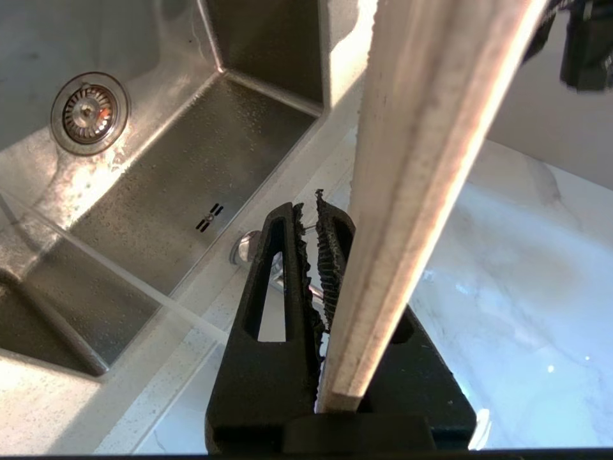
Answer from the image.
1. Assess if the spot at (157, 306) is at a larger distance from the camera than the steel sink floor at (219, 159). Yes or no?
no
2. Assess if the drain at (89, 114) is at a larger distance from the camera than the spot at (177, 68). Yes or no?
no
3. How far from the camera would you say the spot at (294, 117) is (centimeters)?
I'd say 66.6 centimeters.
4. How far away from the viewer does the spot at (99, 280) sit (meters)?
Maybe 0.546 meters.
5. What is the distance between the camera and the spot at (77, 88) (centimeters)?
Approximately 49.9 centimeters.
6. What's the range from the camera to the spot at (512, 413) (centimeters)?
The spot at (512, 413) sits about 54.6 centimeters away.
